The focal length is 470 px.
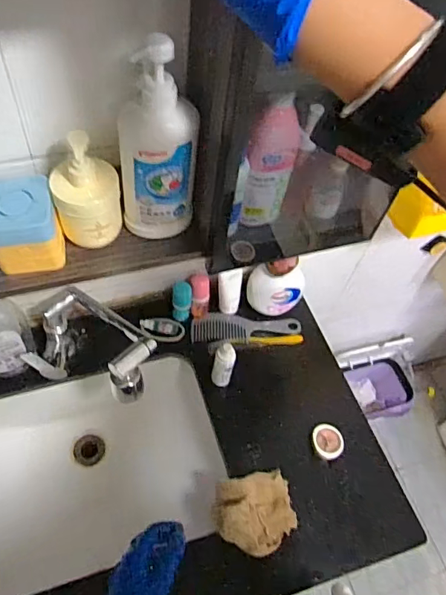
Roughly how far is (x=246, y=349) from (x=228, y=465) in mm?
209

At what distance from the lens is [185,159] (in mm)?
523

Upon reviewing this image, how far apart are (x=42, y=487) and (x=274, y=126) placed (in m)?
0.785

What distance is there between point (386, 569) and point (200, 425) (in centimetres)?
96.3

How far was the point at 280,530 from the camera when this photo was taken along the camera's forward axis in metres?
0.690

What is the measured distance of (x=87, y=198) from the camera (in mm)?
533

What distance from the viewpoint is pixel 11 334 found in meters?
0.723

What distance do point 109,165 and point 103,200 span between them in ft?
0.133

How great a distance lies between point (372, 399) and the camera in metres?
1.578

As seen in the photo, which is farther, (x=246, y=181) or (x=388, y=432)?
(x=388, y=432)

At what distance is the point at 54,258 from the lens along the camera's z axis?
56.0cm

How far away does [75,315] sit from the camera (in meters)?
0.836

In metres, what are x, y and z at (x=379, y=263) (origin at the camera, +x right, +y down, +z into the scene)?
(0.469, -0.102, 1.448)

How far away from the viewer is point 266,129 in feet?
1.741

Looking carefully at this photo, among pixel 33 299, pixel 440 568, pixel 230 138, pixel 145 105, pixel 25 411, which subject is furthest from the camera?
pixel 440 568

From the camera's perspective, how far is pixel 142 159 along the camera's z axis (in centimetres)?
50.3

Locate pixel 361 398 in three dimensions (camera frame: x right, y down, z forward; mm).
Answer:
(457, 335, 1593)

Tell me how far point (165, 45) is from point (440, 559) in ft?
5.264

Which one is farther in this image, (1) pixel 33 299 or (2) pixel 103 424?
(2) pixel 103 424

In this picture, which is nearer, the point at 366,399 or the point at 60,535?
the point at 60,535

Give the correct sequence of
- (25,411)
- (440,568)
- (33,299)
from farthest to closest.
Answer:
(440,568)
(25,411)
(33,299)

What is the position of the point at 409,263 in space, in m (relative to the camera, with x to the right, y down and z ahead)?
(0.538, -0.098, 1.394)

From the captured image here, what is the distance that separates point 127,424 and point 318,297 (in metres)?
0.837
